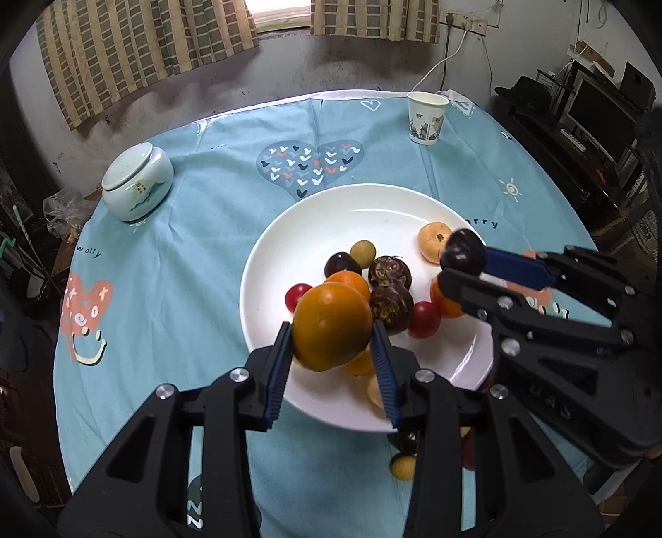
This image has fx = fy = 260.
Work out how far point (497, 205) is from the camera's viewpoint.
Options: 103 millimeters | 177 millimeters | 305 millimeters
305 millimeters
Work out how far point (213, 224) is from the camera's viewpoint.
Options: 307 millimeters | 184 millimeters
307 millimeters
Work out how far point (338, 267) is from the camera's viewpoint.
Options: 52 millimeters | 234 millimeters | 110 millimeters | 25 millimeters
234 millimeters
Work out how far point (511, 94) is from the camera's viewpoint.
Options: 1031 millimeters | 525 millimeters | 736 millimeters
736 millimeters
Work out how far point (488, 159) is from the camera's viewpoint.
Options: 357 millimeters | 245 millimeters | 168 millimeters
357 millimeters
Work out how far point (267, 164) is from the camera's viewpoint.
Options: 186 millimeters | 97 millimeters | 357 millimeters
357 millimeters
